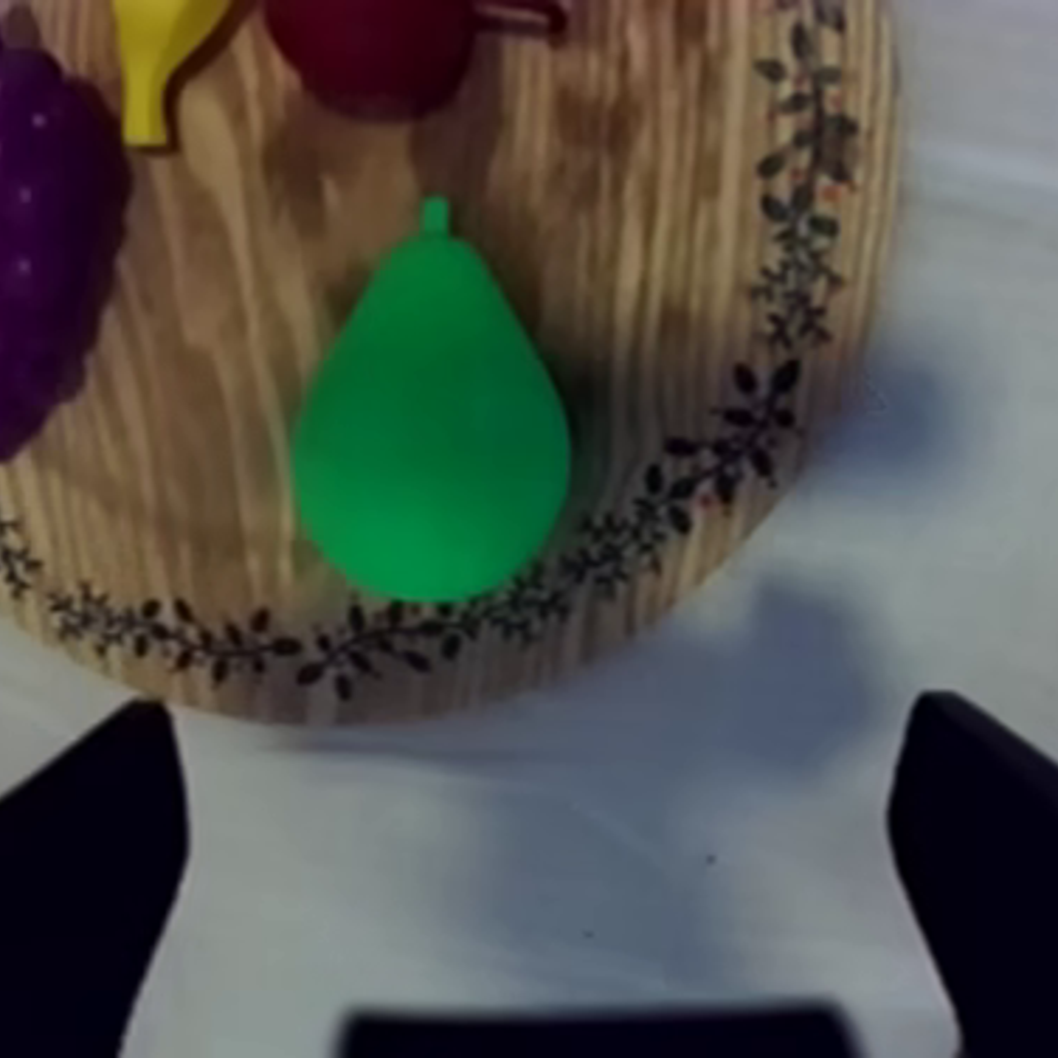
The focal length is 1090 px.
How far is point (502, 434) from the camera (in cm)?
24.5
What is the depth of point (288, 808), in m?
0.346
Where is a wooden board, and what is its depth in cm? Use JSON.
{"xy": [654, 156], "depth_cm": 26.6}
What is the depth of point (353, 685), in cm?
31.8
